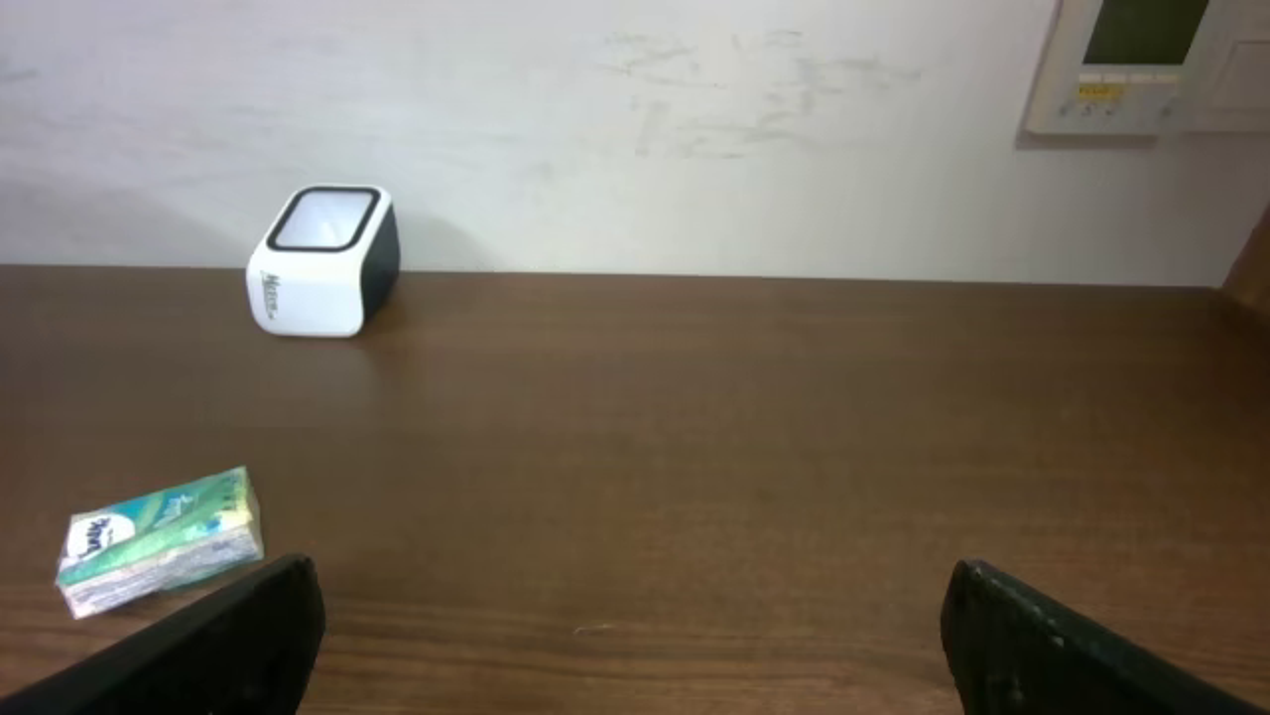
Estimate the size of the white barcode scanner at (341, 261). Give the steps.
Actual size ~ 11.5 cm
Opposite edges: (251, 261), (397, 261)
Size in the image = 397 - 251 = 146 px
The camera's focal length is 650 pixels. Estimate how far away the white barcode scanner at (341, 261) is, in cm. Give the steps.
Depth = focal length * actual size / size in the image = 650 * 11.5 / 146 = 51.2 cm
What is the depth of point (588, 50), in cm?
53.4
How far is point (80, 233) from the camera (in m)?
0.627
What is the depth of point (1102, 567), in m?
0.318
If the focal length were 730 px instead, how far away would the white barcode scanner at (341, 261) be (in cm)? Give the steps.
Depth = focal length * actual size / size in the image = 730 * 11.5 / 146 = 57.5 cm
